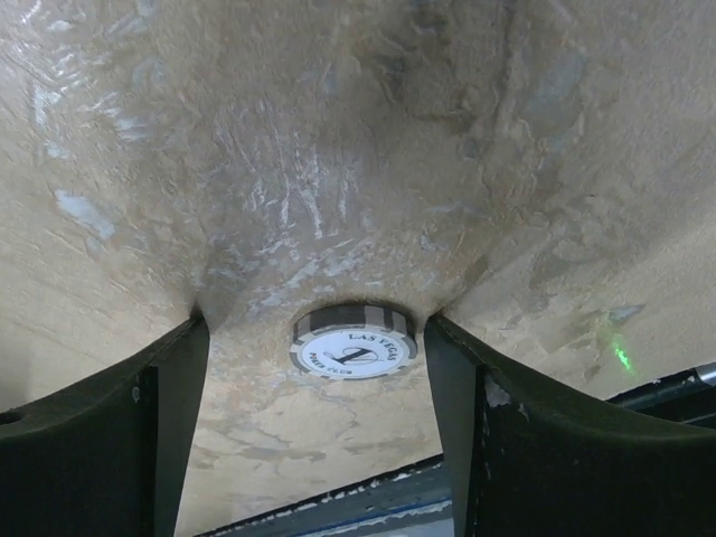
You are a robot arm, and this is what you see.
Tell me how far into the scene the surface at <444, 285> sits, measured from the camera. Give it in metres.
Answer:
0.135 m
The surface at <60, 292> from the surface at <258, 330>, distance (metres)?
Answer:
0.058 m
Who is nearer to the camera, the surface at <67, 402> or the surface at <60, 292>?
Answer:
The surface at <67, 402>
